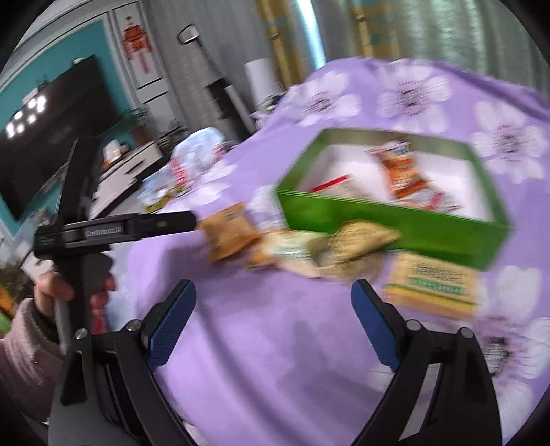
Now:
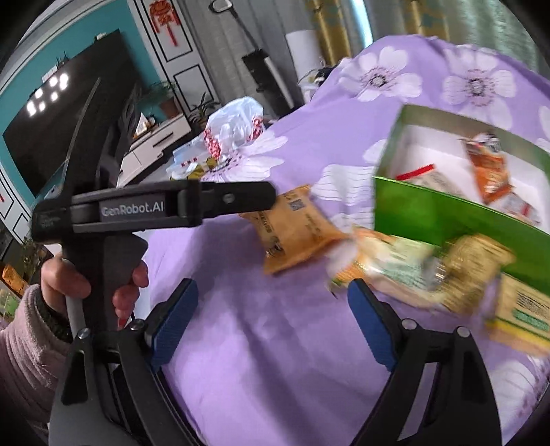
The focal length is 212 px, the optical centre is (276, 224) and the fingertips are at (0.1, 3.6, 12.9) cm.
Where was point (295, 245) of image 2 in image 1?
[227, 243]
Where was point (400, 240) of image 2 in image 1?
[299, 232]
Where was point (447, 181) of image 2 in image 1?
[358, 186]
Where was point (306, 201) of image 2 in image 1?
[238, 214]
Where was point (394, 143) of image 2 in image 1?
[307, 163]
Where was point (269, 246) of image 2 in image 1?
[210, 245]
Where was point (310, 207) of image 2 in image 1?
[241, 217]
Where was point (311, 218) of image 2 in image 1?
[238, 225]
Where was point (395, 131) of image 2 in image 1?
[307, 153]
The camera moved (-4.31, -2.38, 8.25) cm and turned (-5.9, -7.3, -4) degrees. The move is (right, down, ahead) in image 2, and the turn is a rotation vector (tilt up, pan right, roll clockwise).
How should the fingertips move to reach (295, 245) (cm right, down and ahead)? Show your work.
Match in image 1: (227, 243)
Lens distortion: small
Corrected for the turn = (227, 243) rotated by (5.9, 7.3, 4) degrees = (254, 218)
Shift in x = 254 - 295 = -41 px
Pixels from centre = 254 - 276 = -22 px
Depth = (focal length × move right - pixels from centre × move ahead) / shift = (212 × (-4.31) - (-22) × 8.25) / (-41) = (-913.72 - (-181.5)) / (-41) = -732.22 / (-41) = 17.9 cm
Right of the camera = (x - centre x) × depth / focal length = (295 - 276) × 17.9 / 212 = 1.6 cm
Down from the camera = (y - centre y) × depth / focal length = (245 - 224) × 17.9 / 212 = 1.8 cm
From the fingertips = (right, down, depth) - fingertips = (1.6, 1.8, 17.9) - (0.1, 3.6, 12.9) = (1.5, -1.8, 5.0) cm
Would closing now pinch that exact spot? no
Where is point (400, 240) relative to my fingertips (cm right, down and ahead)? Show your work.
Match in image 1: (299, 232)
Lens distortion: too large to triangulate
Depth by eye ≈ 13.9 cm
Right of the camera ≈ 9.4 cm
Down from the camera ≈ 1.2 cm
From the fingertips = (right, down, depth) - fingertips = (9.4, 1.2, 13.9) - (0.1, 3.6, 12.9) = (9.3, -2.4, 1.0) cm
Would closing now pinch that exact spot? no
